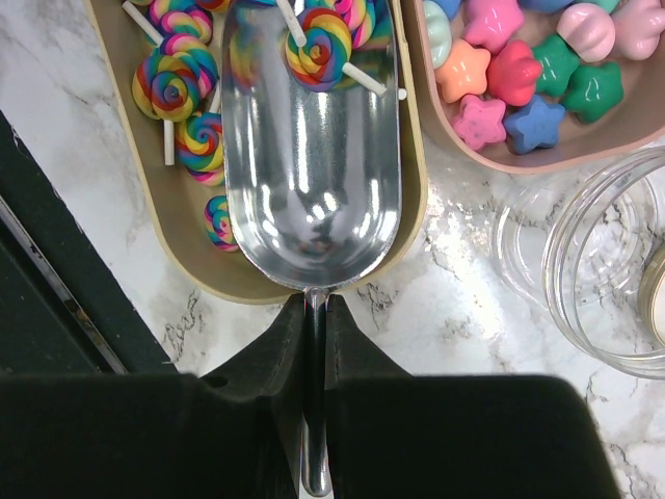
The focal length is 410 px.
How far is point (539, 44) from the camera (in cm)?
16.7
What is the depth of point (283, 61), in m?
0.130
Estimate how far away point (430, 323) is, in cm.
21.0
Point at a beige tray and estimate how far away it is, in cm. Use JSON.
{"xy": [177, 200], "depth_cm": 16.5}
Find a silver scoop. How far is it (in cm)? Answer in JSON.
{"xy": [315, 187], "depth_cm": 13.1}
